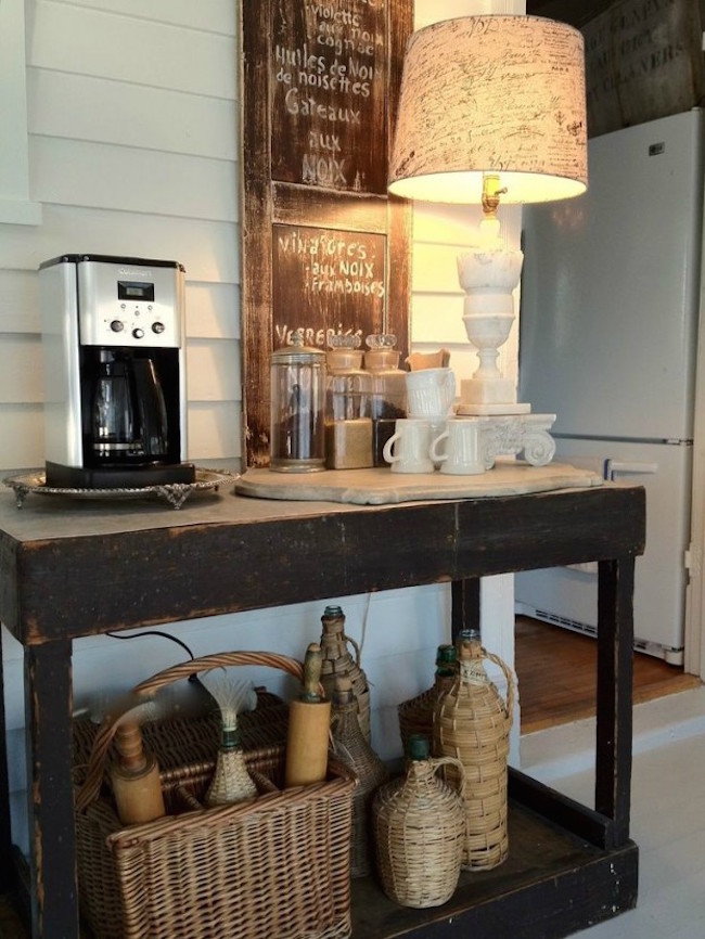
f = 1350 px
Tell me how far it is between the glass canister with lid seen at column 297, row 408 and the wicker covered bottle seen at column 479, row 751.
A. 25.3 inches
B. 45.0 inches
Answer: A
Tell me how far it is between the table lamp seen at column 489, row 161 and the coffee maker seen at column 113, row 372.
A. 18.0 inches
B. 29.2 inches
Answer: B
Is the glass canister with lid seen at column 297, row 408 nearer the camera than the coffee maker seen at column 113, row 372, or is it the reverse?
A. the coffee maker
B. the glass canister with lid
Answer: A
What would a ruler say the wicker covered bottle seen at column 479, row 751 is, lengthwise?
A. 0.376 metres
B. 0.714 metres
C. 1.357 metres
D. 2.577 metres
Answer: A
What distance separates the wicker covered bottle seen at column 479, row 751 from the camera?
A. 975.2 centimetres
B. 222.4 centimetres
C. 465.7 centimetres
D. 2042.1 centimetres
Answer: B
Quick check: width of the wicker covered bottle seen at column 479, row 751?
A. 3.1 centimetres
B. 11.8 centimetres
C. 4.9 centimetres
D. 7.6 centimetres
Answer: B
